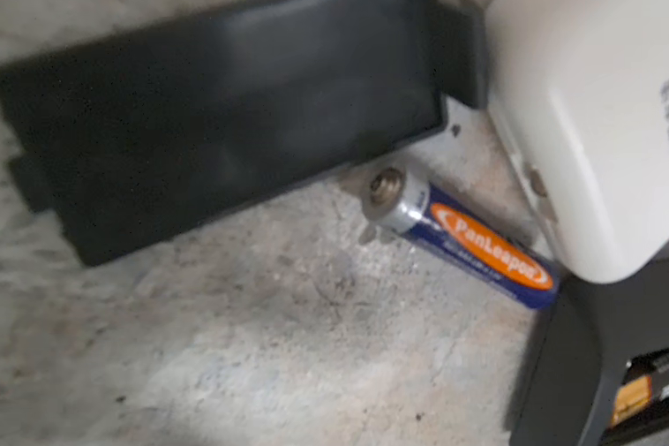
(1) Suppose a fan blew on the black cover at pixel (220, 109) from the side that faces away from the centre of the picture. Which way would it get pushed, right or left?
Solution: right
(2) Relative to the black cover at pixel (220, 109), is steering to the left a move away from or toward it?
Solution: toward
